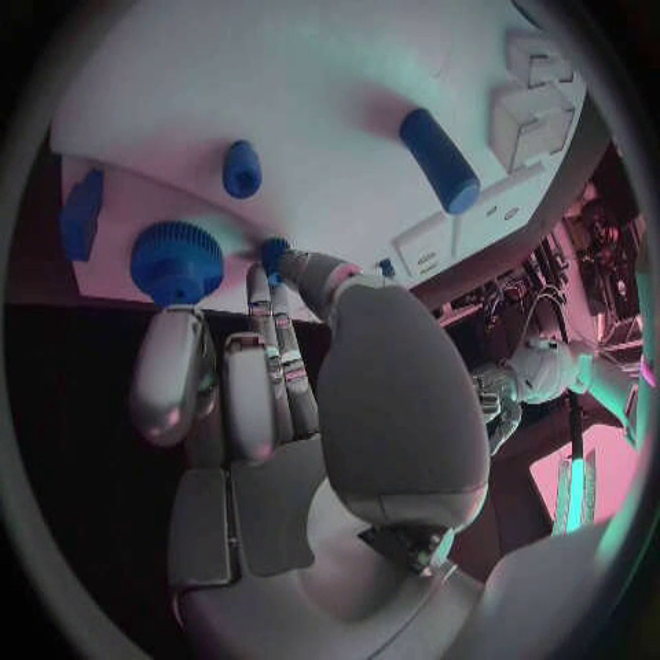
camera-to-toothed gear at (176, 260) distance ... 3.1 inches
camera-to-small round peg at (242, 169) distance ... 1.8 inches
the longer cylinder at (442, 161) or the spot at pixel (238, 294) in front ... The longer cylinder at (442, 161)
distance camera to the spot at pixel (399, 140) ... 2.4 inches
